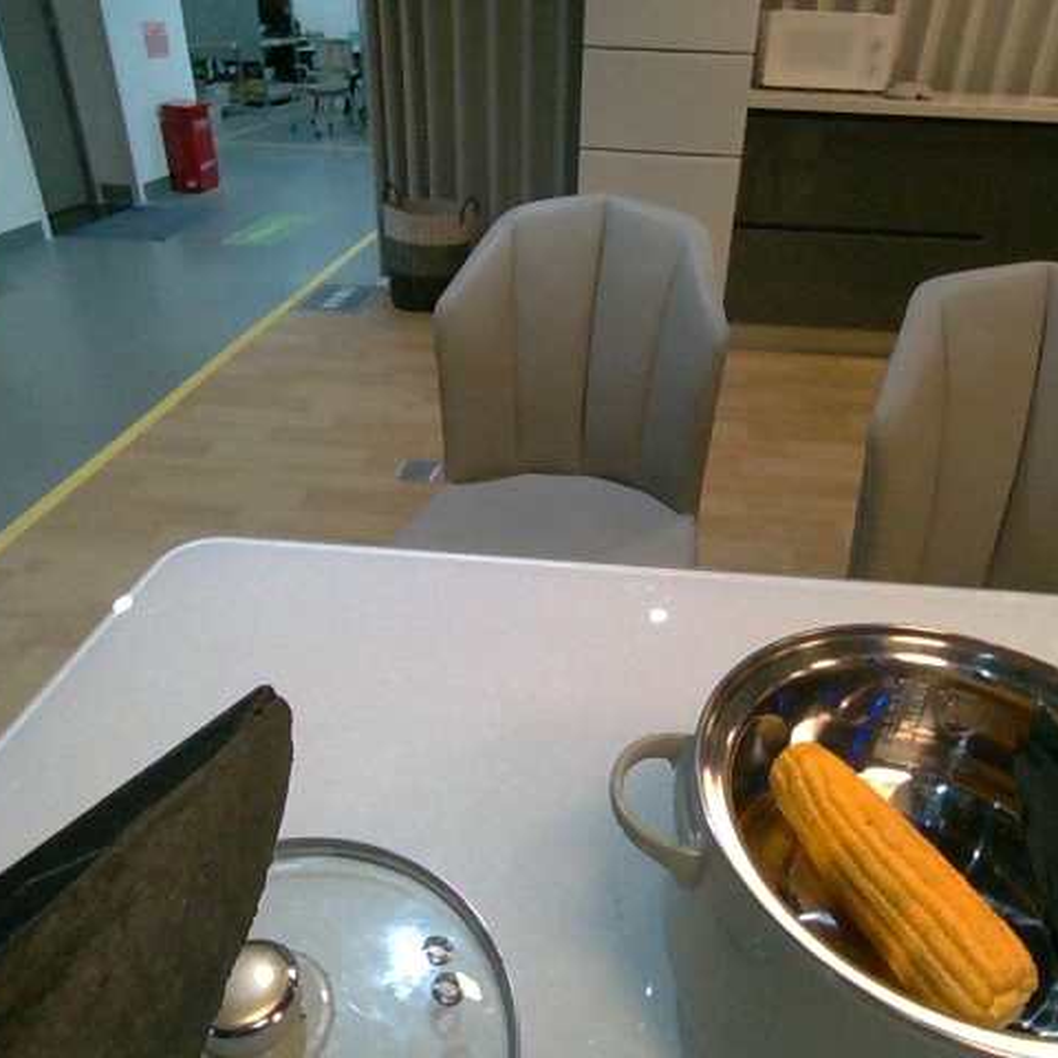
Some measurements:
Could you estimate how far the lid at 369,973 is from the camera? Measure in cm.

44.7 cm

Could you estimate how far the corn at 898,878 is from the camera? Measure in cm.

38.2 cm

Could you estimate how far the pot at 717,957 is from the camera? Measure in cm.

37.3 cm

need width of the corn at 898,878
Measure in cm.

4.9 cm

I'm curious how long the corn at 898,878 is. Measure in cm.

15.0 cm

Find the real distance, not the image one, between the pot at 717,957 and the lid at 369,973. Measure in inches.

7.3 in

